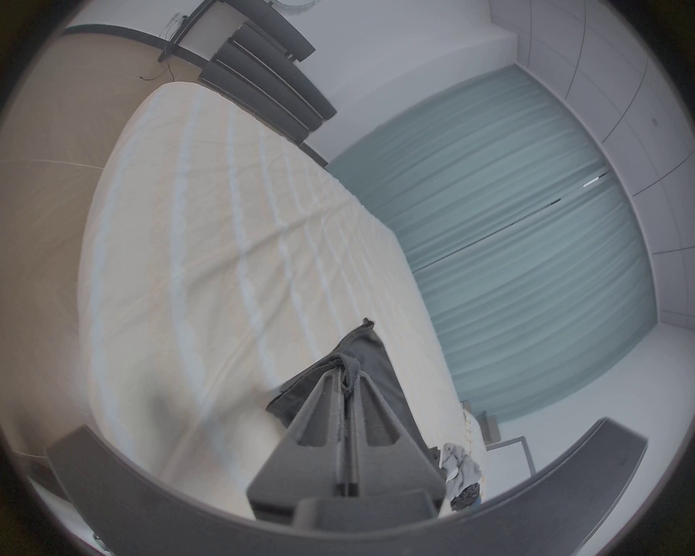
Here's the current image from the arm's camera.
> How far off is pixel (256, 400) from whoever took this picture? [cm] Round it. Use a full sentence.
The depth of pixel (256, 400) is 15 cm.
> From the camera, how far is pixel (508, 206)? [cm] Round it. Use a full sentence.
Pixel (508, 206) is at a depth of 120 cm.
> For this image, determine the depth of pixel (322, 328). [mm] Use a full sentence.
From the viewpoint of this photo, pixel (322, 328) is 273 mm away.
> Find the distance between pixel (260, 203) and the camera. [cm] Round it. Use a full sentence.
The distance from the camera to pixel (260, 203) is 26 cm.
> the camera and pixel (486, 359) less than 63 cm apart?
no
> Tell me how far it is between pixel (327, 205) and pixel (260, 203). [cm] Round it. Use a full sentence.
Between pixel (327, 205) and pixel (260, 203), the distance is 24 cm.
